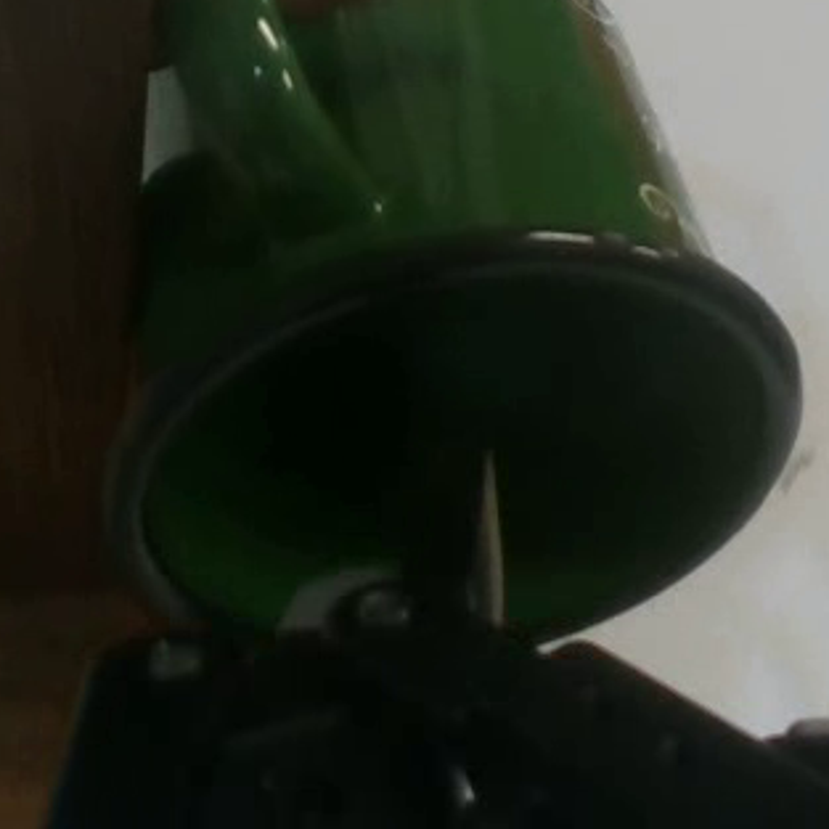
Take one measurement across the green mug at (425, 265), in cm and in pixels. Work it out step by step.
Actual span ≈ 7.8 cm
Edges: (144, 238), (758, 297)
Apparent span = √((758 − 144)² + (297 − 238)²) = 617 px
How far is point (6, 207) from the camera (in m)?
0.20
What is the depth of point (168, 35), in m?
0.18
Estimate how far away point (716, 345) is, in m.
0.20
